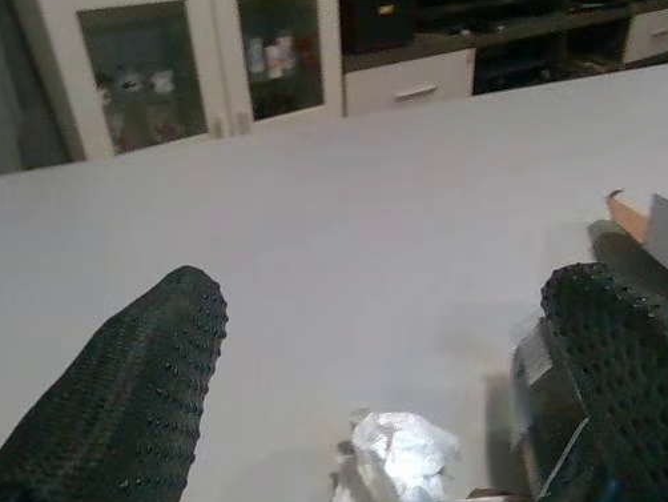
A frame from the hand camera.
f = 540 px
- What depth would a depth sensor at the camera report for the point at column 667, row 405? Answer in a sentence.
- The depth is 6.7 centimeters.
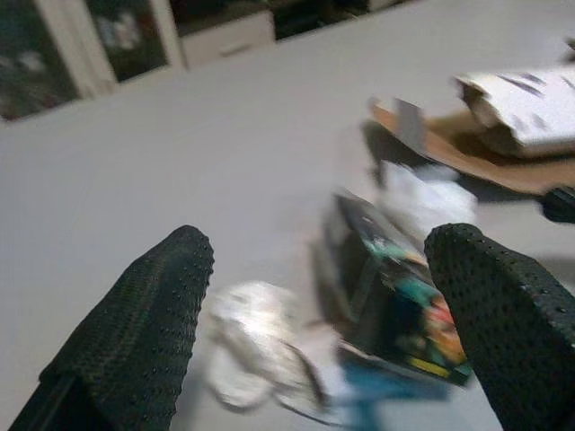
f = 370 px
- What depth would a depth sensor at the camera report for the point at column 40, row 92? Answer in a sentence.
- The depth is 101.7 centimeters.
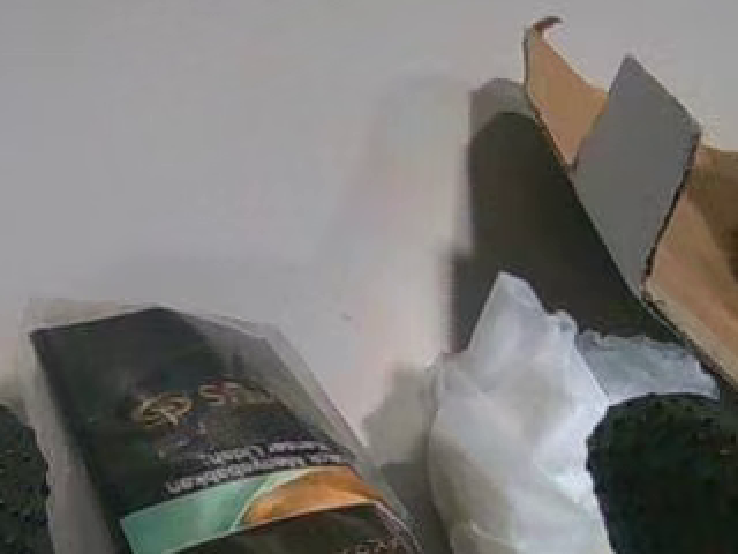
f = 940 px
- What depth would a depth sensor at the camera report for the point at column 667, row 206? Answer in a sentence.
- The depth is 16.7 centimeters.
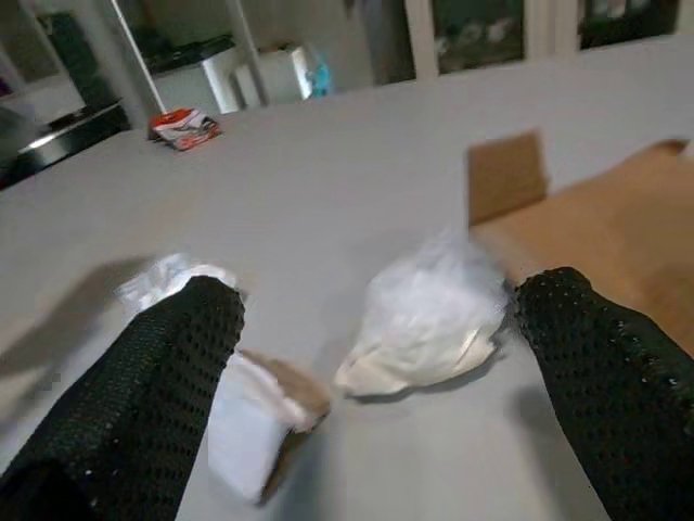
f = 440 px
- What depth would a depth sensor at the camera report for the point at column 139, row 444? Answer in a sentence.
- The depth is 6.1 centimeters.
